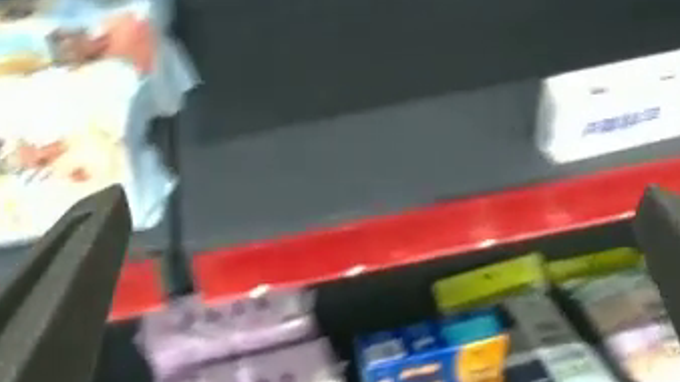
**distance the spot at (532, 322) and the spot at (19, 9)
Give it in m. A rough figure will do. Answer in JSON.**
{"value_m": 0.67}

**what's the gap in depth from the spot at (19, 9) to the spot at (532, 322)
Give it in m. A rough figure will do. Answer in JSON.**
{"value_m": 0.30}

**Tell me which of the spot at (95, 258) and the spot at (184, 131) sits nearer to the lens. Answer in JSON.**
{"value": "spot at (95, 258)"}

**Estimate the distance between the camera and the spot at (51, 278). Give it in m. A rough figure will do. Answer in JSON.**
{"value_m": 0.10}

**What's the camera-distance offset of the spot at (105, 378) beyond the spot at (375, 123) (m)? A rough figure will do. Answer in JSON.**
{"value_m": 0.29}

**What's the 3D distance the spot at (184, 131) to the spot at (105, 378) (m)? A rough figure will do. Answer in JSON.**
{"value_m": 0.45}

